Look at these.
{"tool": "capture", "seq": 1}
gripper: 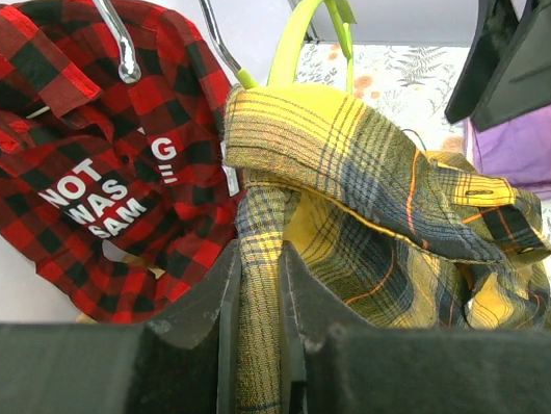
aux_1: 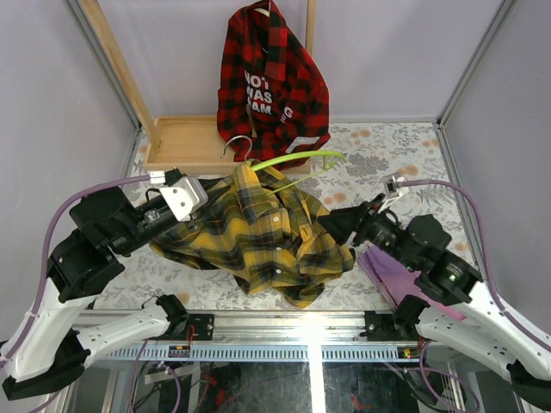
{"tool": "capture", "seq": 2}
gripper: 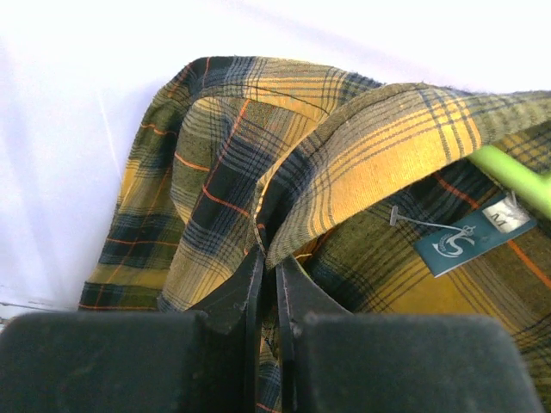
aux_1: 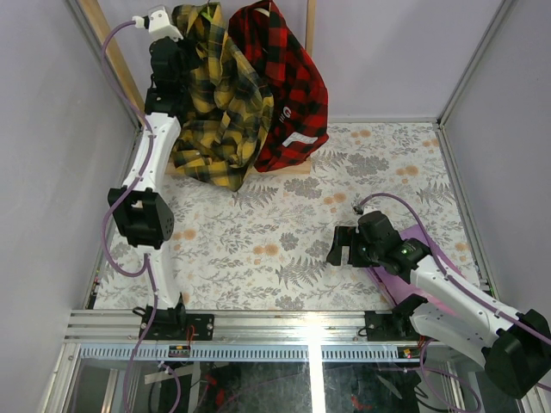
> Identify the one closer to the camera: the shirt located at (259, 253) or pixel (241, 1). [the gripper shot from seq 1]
The shirt located at (259, 253).
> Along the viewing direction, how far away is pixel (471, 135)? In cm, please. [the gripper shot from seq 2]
10.0 cm.
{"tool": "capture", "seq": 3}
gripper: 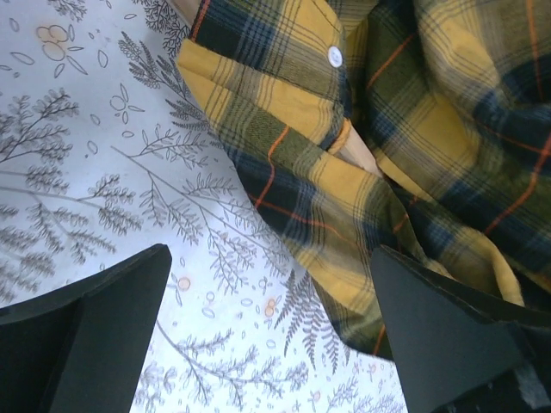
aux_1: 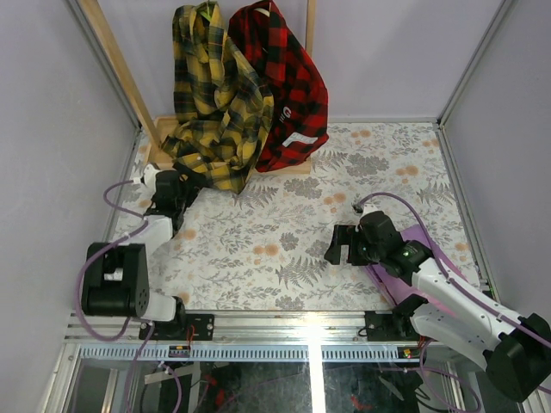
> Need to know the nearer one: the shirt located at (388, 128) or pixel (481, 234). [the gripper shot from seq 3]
Pixel (481, 234).
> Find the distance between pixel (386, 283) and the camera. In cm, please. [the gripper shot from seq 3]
13.2 cm.
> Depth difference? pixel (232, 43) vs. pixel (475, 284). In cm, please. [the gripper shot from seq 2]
8.5 cm.
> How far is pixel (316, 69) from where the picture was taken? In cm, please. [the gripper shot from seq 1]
95.4 cm.
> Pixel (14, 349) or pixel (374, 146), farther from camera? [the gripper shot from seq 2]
Pixel (374, 146).
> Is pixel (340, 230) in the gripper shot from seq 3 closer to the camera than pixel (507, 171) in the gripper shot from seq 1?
Yes.
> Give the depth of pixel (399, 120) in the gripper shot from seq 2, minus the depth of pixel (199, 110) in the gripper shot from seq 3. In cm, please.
-11.0 cm.
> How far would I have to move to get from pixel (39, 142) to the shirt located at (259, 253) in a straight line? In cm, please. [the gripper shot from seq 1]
46.3 cm.
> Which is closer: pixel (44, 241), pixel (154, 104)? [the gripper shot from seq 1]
Pixel (154, 104).
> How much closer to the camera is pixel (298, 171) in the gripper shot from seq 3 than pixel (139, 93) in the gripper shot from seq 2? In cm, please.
3.3 cm.
